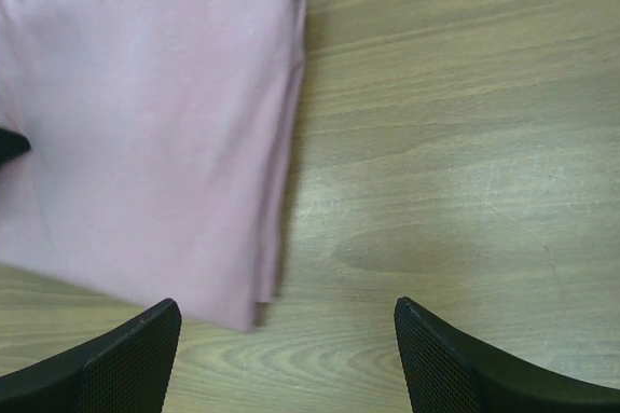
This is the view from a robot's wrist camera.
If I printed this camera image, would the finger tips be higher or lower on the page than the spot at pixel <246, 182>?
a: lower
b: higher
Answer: a
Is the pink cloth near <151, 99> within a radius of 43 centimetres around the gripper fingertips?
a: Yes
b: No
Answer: a
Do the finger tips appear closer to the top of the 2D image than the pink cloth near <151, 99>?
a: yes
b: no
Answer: b
